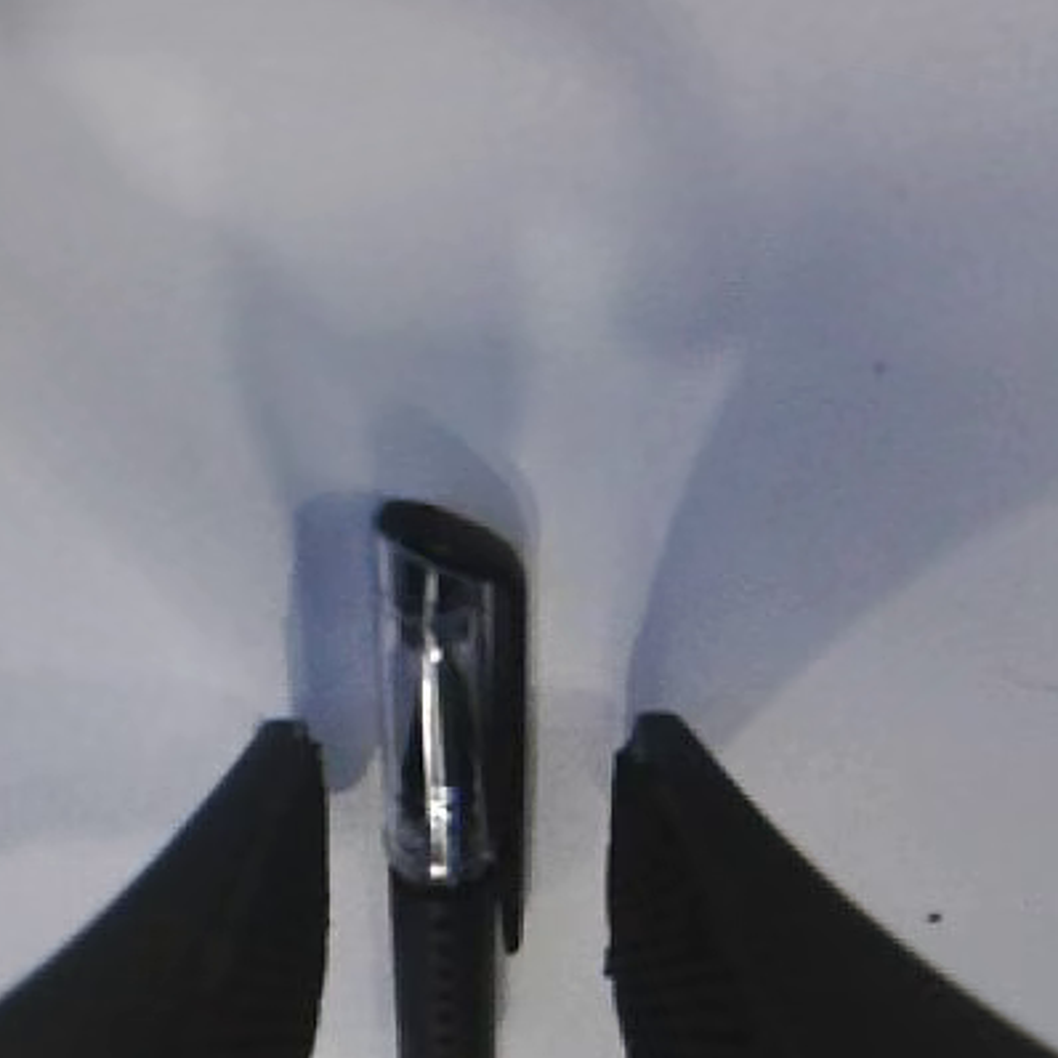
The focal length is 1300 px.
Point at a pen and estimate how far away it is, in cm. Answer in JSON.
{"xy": [453, 583], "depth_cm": 11.0}
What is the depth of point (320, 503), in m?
0.12
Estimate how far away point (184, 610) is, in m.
0.12
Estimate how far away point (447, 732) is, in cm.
11.6
